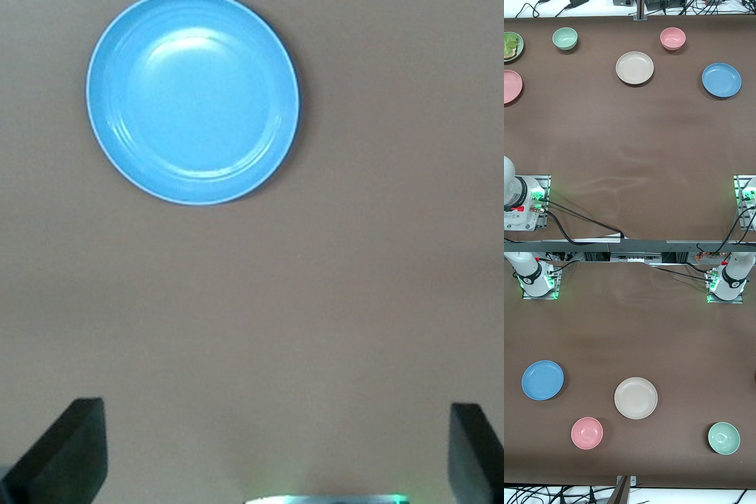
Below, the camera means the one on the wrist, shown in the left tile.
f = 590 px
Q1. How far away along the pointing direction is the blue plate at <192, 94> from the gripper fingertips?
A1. About 16.4 inches, forward only.

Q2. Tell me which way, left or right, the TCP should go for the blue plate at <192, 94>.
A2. It's left for the blue plate at <192, 94>.

